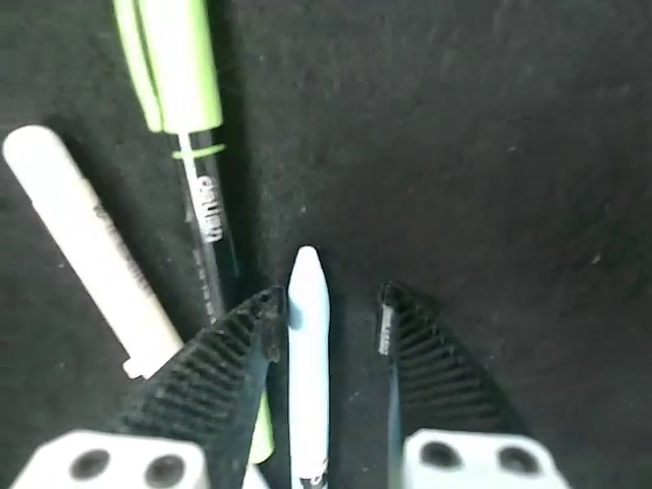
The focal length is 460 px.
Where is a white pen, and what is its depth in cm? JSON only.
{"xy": [87, 246], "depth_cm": 11.5}
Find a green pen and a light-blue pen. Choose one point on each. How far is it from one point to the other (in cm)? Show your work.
Green pen: pixel (177, 72), depth ≈ 9.5 cm
Light-blue pen: pixel (307, 358), depth ≈ 12.9 cm
Gap across the image ≈ 7.2 cm
Depth gap = 12.9 - 9.5 = 3.4 cm
Distance = sqrt(gap across the image^2 + depth gap^2) = sqrt(7.2^2 + 3.4^2) = 8.0 cm
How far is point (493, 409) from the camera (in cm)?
8.8
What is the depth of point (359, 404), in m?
0.144
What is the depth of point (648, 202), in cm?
10.9
